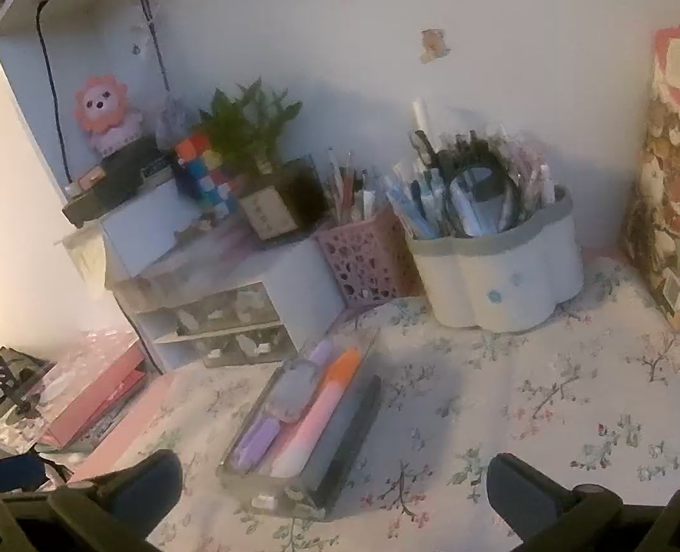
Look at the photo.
[request] How far are the surface at (22, 112) and the surface at (395, 45) from each other? A rough figure will do.
[reply] Roughly 42 centimetres
[request] If I'm looking through this camera, how far away is the surface at (154, 339)? A rough figure will do.
[reply] Roughly 55 centimetres
[request] How much is the distance from the surface at (130, 245) to the surface at (154, 339)? A rough figure will do.
[reply] Roughly 16 centimetres
[request] which is nearer, the surface at (106, 148) or the surface at (395, 45)
[reply] The surface at (395, 45)
